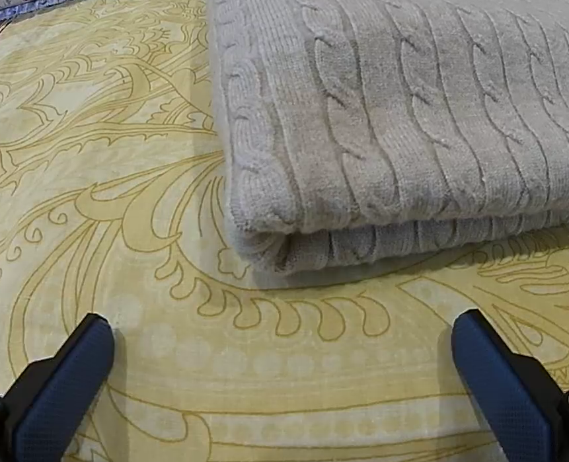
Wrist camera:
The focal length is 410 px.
measured depth of the spot at 380,383 (m) ... 0.108
farther target (the spot at 37,5, the spot at 438,229) ... spot at 37,5
the spot at 16,283 depth (from camera) (m) ... 0.123
the spot at 523,156 depth estimate (m) ... 0.108
the spot at 466,123 camera range (m) ... 0.114
